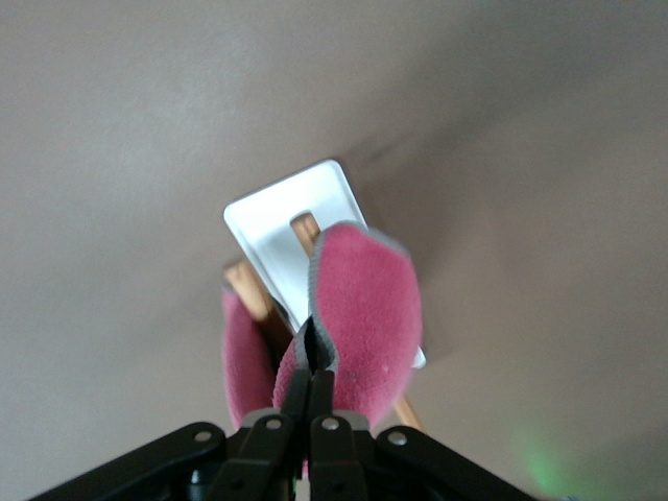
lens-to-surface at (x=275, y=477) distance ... 96 mm.
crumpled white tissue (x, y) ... Crumpled white tissue not visible.
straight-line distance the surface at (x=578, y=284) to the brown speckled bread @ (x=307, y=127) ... Not in view.
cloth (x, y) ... (x=360, y=313)
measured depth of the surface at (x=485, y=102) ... 310 mm.
